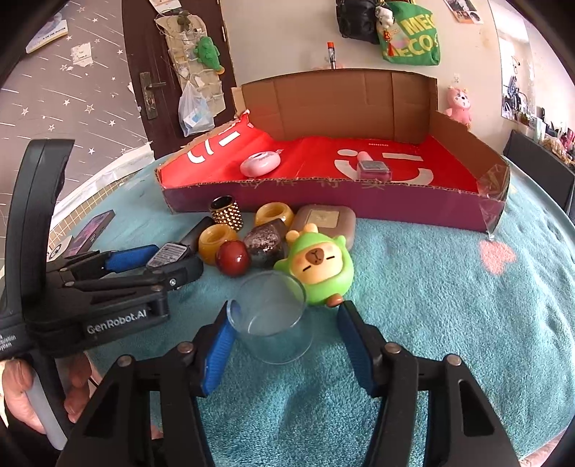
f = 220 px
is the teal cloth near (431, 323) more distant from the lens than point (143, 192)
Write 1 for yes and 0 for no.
0
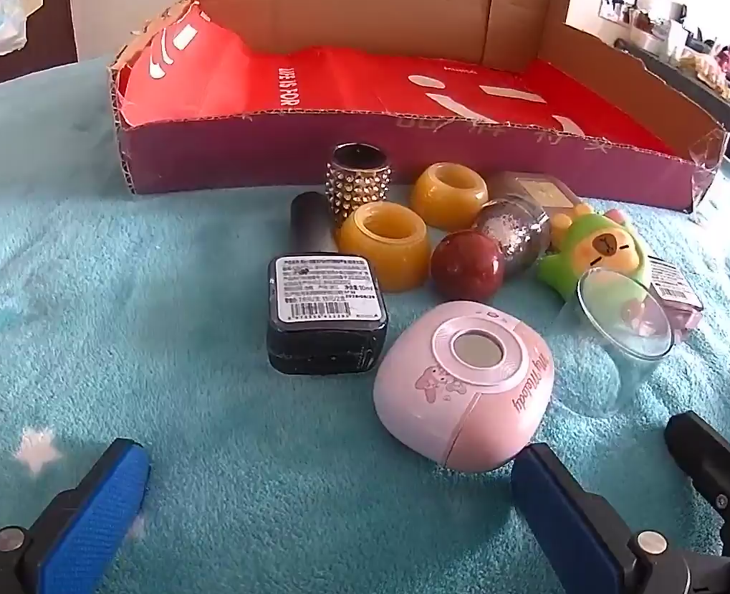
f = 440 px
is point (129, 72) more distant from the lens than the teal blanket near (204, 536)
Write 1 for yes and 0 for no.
1
